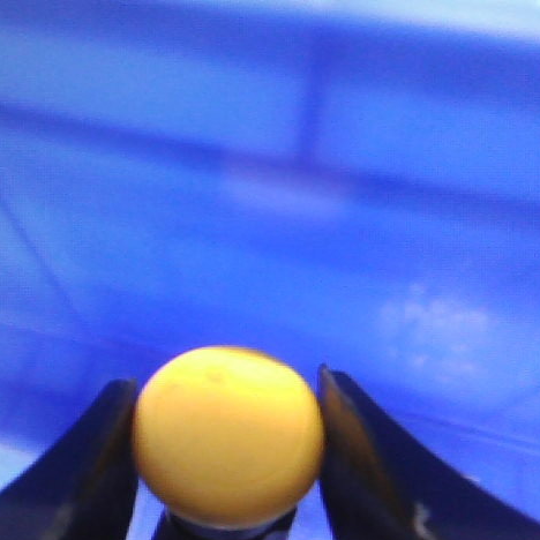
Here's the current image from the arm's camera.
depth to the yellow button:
0.09 m
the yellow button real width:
0.03 m
